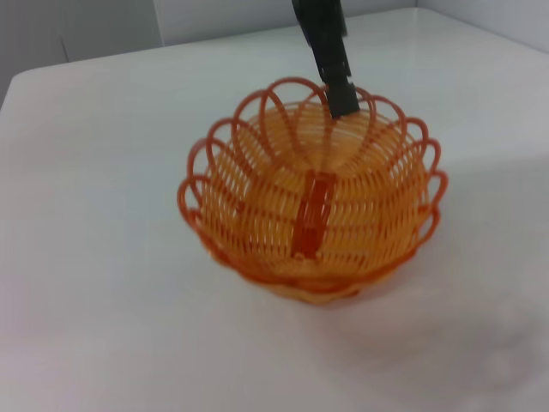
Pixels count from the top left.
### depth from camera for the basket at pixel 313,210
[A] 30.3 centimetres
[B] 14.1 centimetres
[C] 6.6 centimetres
A

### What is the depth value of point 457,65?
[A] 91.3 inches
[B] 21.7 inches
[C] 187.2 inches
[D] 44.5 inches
B

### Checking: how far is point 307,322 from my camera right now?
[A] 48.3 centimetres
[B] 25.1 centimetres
B

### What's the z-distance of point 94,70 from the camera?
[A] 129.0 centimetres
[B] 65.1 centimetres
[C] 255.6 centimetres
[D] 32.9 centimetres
B

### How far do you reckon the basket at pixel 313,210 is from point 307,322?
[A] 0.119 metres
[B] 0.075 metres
B

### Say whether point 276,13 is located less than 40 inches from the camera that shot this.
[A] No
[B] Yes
B

